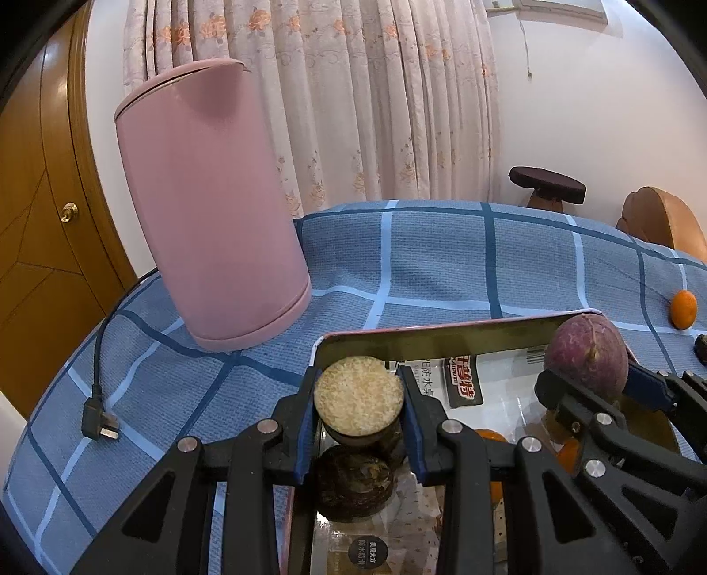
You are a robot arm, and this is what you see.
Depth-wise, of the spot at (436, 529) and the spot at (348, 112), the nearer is the spot at (436, 529).
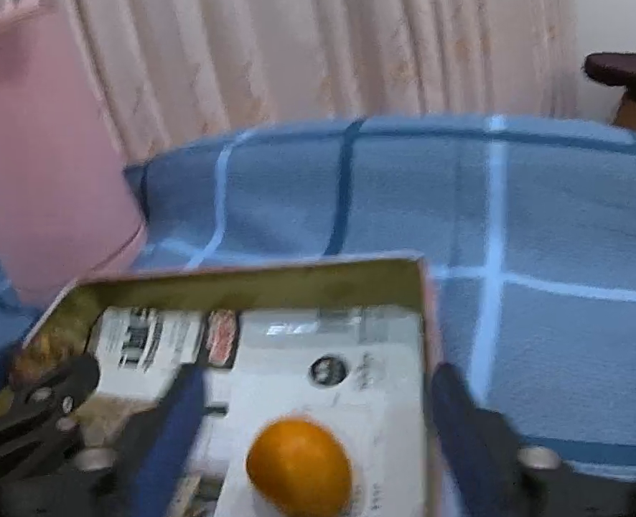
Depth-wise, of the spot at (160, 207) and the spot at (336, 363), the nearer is the spot at (336, 363).
